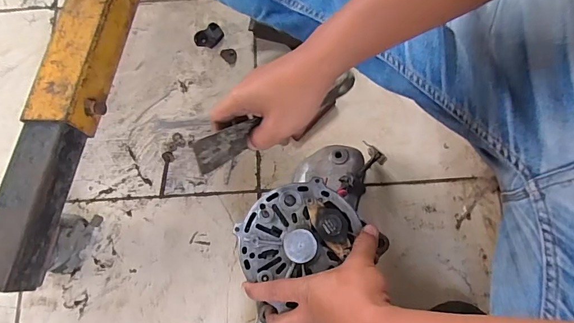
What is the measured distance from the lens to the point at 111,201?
2.272 ft

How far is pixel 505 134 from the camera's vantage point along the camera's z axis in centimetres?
36.3

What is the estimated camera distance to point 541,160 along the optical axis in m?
0.343

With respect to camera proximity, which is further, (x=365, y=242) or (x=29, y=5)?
(x=29, y=5)

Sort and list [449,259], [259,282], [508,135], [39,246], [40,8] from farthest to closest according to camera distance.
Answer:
[40,8], [449,259], [39,246], [259,282], [508,135]

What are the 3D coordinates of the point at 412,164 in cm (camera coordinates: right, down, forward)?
(21.9, 0.6, 68.0)

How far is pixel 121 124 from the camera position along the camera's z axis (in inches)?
28.87

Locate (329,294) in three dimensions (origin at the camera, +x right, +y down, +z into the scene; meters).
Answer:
(0.038, 0.118, 0.343)

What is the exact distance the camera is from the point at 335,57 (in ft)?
1.077

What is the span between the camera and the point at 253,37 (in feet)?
2.518

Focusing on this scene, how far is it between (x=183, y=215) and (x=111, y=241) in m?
0.131

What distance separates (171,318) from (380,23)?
0.544 meters

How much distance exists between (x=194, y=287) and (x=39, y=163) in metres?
0.294

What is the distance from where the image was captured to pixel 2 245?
1.707 feet

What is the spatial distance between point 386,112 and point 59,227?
22.06 inches

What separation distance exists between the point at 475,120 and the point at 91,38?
533 millimetres

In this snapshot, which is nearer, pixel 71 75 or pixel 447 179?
pixel 71 75

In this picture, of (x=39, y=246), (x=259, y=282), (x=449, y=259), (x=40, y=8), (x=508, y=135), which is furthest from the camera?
(x=40, y=8)

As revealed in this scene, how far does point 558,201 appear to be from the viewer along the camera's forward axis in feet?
1.086

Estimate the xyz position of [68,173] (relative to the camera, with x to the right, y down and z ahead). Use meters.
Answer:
(-0.322, 0.018, 0.582)

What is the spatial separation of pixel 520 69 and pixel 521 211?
133 mm

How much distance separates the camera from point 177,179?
697mm

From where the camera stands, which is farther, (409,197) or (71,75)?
(409,197)
